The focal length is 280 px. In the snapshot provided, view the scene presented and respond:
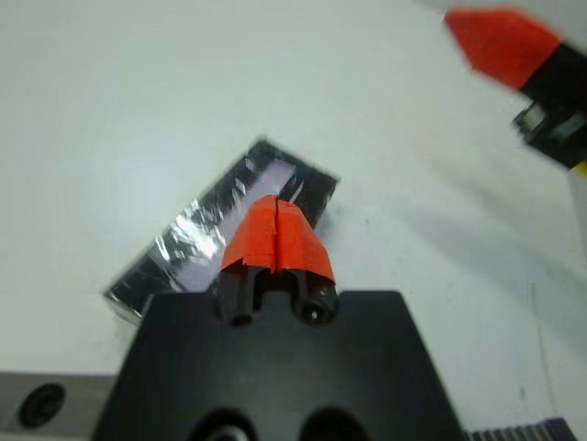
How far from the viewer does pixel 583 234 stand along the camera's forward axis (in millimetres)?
250

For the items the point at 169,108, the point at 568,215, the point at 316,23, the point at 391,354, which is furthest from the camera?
the point at 316,23

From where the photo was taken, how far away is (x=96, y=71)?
0.21 meters

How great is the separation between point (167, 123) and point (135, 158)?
1.59 inches

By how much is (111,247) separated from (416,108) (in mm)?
325

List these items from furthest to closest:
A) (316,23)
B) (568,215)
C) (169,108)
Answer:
(316,23)
(568,215)
(169,108)

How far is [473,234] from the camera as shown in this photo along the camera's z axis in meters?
0.21

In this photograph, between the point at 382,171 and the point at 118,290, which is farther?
the point at 382,171

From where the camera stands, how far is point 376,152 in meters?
0.24

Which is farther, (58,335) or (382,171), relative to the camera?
(382,171)

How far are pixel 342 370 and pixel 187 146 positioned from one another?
0.578 feet

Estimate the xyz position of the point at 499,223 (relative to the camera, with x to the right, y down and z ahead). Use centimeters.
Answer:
(18.4, -0.6, 22.5)

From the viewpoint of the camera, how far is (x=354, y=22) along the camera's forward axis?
412 millimetres

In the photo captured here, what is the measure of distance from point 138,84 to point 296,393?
0.24m

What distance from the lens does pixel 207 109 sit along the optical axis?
214 mm

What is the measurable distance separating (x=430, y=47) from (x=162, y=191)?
19.92 inches

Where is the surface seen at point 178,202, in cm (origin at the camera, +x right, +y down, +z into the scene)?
(-5.6, -1.6, 16.0)

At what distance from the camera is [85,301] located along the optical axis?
0.12 metres

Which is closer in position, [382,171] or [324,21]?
[382,171]

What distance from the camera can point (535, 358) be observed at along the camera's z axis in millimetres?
159

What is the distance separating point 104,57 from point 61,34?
0.150 feet

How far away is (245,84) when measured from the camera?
24.4 centimetres

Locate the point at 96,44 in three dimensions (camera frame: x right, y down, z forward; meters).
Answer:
(-0.148, -0.153, 0.224)
